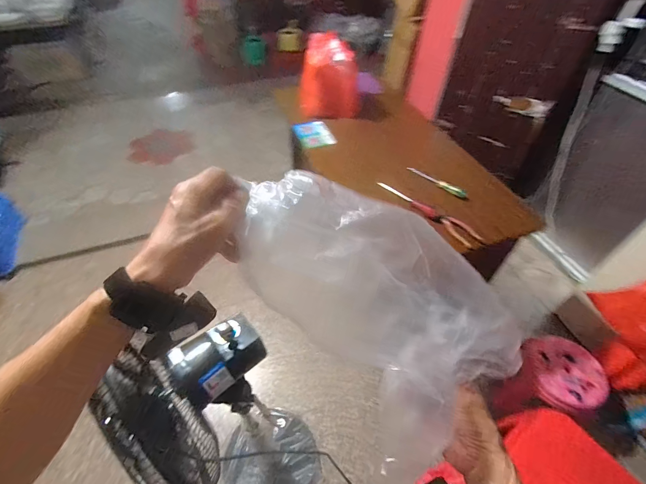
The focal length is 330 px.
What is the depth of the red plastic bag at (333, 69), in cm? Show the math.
Edge pixels: (329, 31), (329, 118)
Actual size ≈ 35.1 cm
Apparent size = 118 − 31 = 87 px
Depth = focal length × actual size ÷ apparent size = 330 × 35.1 ÷ 87 = 133.1 cm
